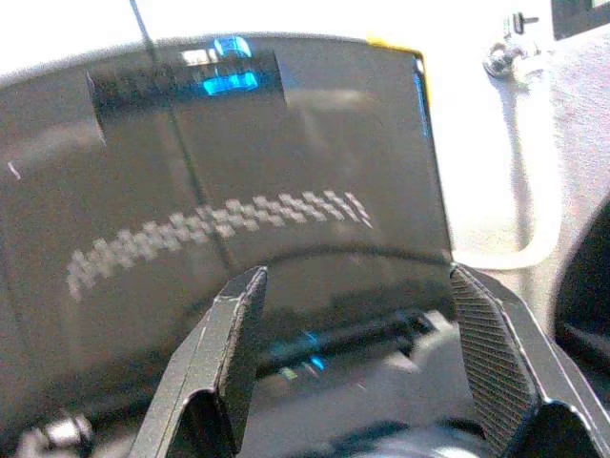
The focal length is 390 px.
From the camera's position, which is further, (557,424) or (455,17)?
(455,17)

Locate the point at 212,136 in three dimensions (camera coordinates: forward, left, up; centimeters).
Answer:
(33.5, 8.3, 7.9)

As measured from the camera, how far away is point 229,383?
7.2cm

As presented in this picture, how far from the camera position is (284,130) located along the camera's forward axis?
35.1 cm

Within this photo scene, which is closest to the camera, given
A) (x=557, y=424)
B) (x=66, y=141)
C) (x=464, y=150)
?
(x=557, y=424)

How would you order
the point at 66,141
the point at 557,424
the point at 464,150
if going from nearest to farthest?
the point at 557,424 < the point at 66,141 < the point at 464,150

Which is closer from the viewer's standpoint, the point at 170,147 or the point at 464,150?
the point at 170,147

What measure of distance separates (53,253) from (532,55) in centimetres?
60.8

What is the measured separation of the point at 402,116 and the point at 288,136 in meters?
0.118

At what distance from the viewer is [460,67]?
0.570 metres

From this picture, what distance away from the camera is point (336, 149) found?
36.6 centimetres

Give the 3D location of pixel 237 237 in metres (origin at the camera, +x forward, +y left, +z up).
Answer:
(0.350, 0.063, -0.008)

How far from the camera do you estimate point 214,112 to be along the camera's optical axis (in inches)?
13.05

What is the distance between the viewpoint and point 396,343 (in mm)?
345

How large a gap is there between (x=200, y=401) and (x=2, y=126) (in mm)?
339

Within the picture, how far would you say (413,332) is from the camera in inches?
14.26

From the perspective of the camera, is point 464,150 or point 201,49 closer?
point 201,49

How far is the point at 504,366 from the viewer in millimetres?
79

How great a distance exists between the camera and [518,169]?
56.4 centimetres

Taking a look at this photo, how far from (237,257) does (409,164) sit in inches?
7.54

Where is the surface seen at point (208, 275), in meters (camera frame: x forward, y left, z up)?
(0.345, 0.088, -0.042)

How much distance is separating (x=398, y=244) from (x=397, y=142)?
10.2 centimetres

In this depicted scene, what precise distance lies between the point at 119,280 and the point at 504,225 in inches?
20.38
